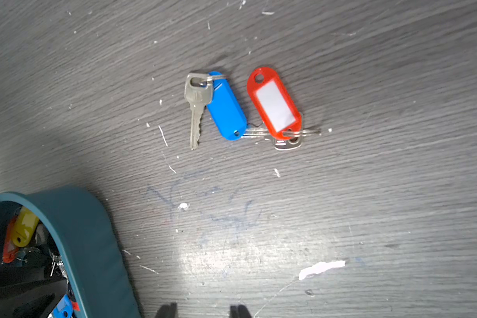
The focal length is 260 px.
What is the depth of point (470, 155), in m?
0.15
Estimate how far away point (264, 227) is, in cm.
20.1
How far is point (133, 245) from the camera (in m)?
0.25
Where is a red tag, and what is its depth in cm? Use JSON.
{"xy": [273, 103], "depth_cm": 17.5}
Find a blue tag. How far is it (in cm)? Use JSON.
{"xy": [221, 105], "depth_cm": 18.6}
